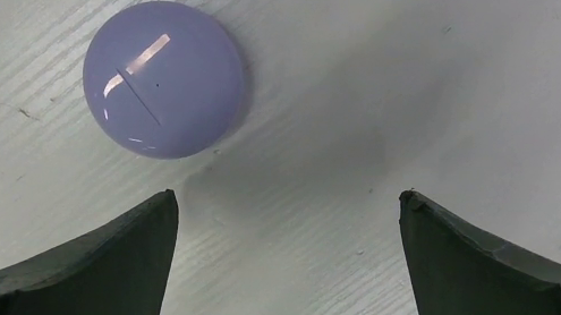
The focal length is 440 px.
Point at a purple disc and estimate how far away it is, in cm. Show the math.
Position in the image: (163, 68)
Endpoints: (83, 79), (243, 79)
Size in pixels = 243 − 83 = 160 px
Actual size ≈ 4.7 cm
Depth = focal length × actual size / size in pixels = 440 × 4.7 / 160 = 12.9 cm
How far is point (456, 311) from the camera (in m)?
0.099
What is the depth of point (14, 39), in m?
0.143
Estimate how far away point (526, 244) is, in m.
0.172
